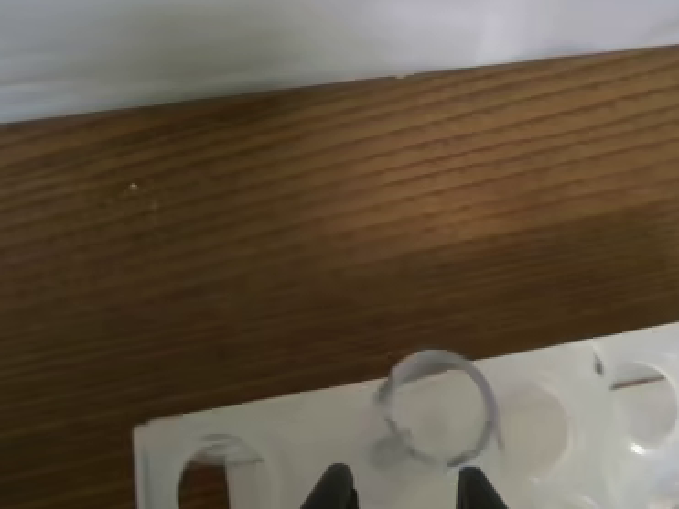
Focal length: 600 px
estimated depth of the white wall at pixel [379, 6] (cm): 22.7
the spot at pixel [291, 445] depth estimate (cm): 12.8
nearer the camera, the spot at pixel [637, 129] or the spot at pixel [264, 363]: spot at pixel [264, 363]
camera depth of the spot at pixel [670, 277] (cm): 22.2
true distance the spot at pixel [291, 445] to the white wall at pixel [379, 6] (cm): 16.9
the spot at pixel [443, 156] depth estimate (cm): 24.4
